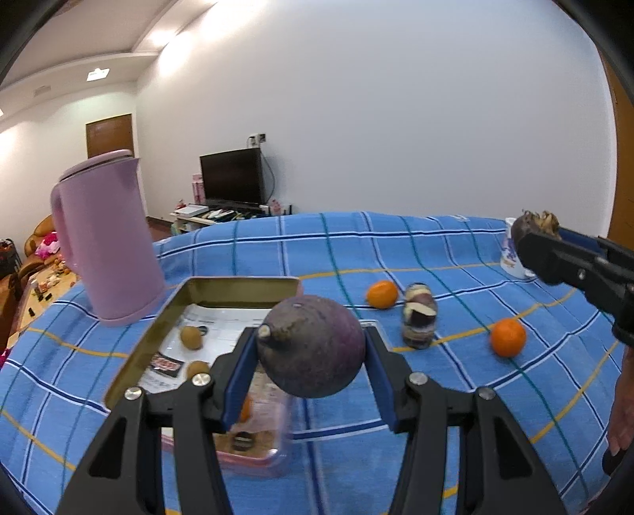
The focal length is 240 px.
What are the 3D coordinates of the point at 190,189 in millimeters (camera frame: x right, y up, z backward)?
(-1370, 937, -2411)

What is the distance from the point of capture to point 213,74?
1580mm

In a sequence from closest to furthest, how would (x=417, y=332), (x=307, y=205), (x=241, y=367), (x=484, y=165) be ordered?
1. (x=241, y=367)
2. (x=417, y=332)
3. (x=484, y=165)
4. (x=307, y=205)

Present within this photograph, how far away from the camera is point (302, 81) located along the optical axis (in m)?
1.27

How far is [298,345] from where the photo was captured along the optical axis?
0.298ft

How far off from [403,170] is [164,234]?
300.0 cm

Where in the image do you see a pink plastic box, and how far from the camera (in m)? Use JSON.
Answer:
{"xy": [258, 440], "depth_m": 0.150}

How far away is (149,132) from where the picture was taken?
8.352 ft

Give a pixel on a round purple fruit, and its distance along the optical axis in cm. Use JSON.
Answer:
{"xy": [312, 349], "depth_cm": 9.0}

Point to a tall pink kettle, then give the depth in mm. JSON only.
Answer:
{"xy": [105, 237], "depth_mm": 217}

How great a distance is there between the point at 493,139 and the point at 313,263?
1263 millimetres

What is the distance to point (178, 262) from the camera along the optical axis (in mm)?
379

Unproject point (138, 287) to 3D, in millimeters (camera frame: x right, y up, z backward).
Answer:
(-236, -22, -271)

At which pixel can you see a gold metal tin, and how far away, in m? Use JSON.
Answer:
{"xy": [241, 285], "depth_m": 0.283}

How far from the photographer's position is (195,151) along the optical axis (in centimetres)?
212.5

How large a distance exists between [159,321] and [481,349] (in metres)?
0.35

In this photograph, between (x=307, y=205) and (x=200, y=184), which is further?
(x=200, y=184)

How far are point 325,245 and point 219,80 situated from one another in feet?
7.33

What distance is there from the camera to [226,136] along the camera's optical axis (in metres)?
1.82

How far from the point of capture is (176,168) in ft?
8.01

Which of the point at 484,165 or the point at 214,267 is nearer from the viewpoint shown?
the point at 214,267
